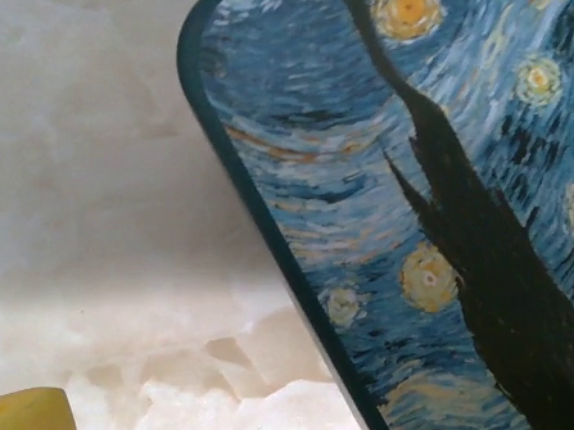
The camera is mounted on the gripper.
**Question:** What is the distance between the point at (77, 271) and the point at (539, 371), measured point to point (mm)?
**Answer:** 128

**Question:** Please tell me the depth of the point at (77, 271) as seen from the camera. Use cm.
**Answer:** 15.4

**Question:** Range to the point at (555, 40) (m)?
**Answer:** 0.090

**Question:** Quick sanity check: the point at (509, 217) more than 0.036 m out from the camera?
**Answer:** yes

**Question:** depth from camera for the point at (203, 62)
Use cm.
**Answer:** 8.6

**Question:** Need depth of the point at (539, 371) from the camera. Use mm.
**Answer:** 88

